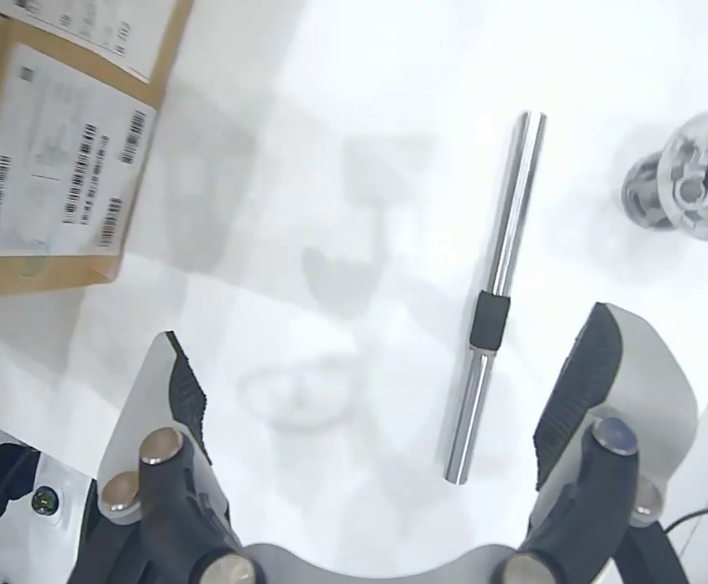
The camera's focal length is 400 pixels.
farther object (the spot at pixel (586, 560) | the spot at pixel (219, 401)): spot at pixel (219, 401)
the holed metal hub at pixel (704, 188) z-depth (metres): 0.169
the spot at pixel (321, 80) to the spot at pixel (39, 49) straight line (metres): 0.141
d(the holed metal hub at pixel (704, 188), the spot at pixel (631, 374)) (metres): 0.155
distance the spot at pixel (705, 468) to the spot at pixel (47, 191) (metres): 1.022
the spot at pixel (586, 560) / the spot at pixel (219, 401) distance (metres): 0.276
the spot at pixel (47, 191) range from camera (metres): 0.226
nearer of the spot at pixel (321, 80) and the spot at pixel (631, 374): spot at pixel (631, 374)
